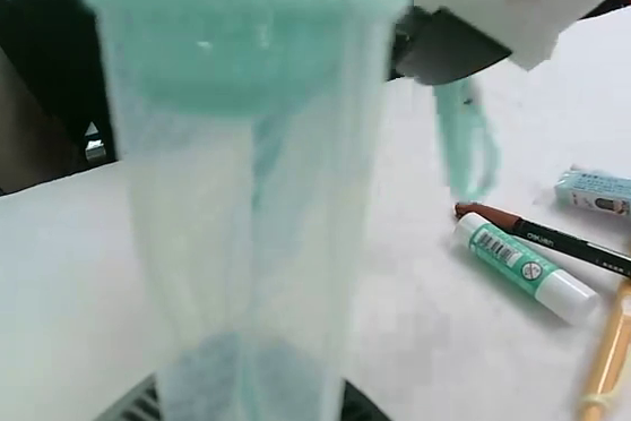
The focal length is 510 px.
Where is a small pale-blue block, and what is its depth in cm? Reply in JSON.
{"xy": [590, 190], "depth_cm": 28.0}
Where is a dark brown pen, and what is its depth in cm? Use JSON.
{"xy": [541, 235], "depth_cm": 26.8}
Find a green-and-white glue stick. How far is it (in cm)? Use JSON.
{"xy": [523, 266], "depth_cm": 25.2}
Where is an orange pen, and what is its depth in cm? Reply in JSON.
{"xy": [608, 361], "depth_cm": 21.8}
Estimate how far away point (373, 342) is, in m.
0.245
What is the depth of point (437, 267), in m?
0.270
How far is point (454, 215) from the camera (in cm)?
29.5
